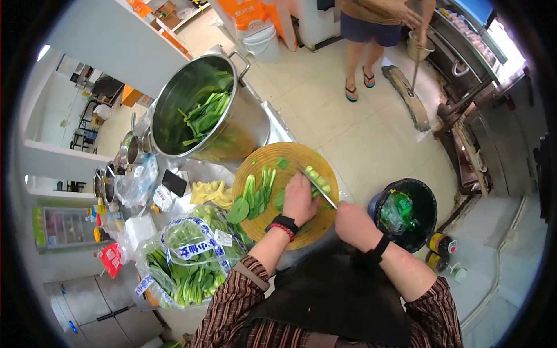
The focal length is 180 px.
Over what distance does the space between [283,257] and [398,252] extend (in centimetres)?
43.2

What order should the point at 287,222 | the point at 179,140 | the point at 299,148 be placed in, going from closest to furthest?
the point at 287,222, the point at 299,148, the point at 179,140

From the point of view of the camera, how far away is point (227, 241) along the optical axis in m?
0.551

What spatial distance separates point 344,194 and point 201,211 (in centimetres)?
108.5

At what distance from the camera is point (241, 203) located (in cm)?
56.5

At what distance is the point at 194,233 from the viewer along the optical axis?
55.1 centimetres

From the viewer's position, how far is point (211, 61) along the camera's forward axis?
0.632m

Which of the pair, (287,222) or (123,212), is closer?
(287,222)

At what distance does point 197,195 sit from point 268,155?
354 mm

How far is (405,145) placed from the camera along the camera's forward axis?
1232mm

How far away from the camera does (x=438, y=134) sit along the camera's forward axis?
110.8cm

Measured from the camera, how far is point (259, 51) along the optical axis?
134.0 cm

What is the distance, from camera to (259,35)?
1.167m

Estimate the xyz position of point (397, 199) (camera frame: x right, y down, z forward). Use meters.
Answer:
(0.809, 0.149, 1.037)

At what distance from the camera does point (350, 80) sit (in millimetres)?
1257

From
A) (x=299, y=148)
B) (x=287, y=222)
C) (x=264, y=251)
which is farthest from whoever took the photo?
(x=299, y=148)

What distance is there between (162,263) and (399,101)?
1949 mm

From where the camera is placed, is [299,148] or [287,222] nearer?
[287,222]

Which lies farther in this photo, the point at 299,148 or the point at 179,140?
the point at 179,140

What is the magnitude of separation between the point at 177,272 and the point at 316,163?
619 millimetres

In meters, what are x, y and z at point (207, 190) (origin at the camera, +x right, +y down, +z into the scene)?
(-0.285, 0.048, 0.648)

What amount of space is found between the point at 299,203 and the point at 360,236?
0.587 ft

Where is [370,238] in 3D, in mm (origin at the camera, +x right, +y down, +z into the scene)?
(176, 119, 306)
